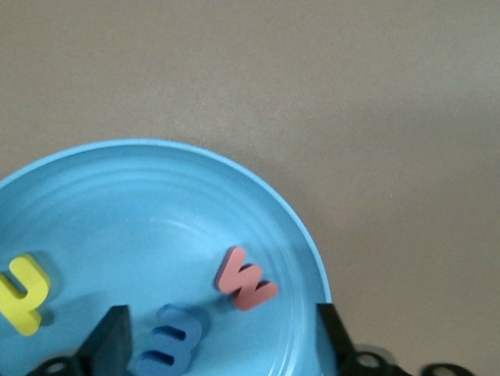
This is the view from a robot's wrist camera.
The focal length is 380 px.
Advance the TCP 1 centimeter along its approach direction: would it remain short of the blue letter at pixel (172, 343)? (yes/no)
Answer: Yes
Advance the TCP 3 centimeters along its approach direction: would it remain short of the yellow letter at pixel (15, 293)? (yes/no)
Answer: No
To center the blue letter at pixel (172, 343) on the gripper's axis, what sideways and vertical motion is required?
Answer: Left by 2.8 centimeters / down by 3.0 centimeters
